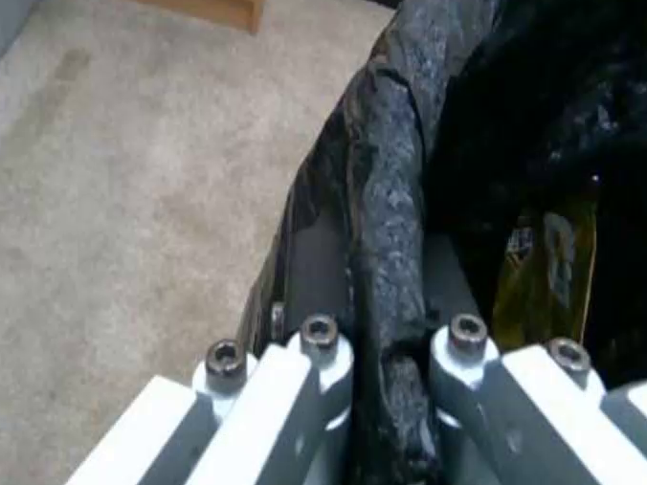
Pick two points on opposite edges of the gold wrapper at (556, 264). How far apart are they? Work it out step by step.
Physical size ≈ 3.9 cm
Endpoints: (504, 257), (592, 269)
Apparent size = √((592 - 504)² + (269 - 257)²) = 89 px
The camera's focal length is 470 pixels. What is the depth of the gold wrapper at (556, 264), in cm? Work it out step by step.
Distance from the camera = focal length × physical size / apparent size = 470 × 3.9 / 89 = 20.6 cm
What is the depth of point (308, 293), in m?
0.10
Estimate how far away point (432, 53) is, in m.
0.12
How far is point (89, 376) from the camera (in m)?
0.47
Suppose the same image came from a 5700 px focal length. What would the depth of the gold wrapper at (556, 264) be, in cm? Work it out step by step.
Distance from the camera = focal length × physical size / apparent size = 5700 × 3.9 / 89 = 249.8 cm
